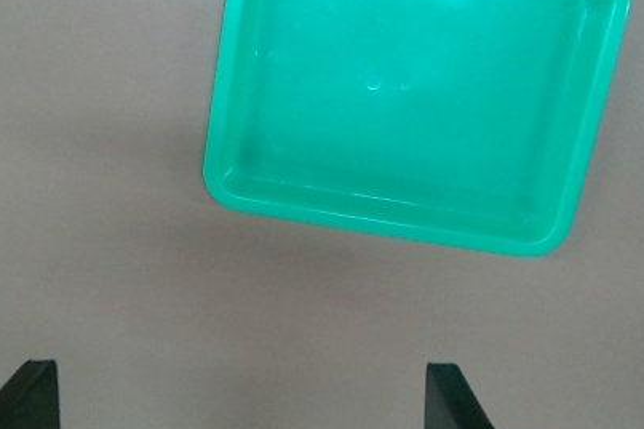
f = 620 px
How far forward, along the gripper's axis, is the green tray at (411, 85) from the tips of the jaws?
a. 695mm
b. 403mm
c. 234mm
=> b
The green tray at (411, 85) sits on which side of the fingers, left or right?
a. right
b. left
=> a
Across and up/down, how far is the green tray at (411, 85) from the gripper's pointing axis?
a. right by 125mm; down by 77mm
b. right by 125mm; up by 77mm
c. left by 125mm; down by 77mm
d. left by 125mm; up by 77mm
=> b
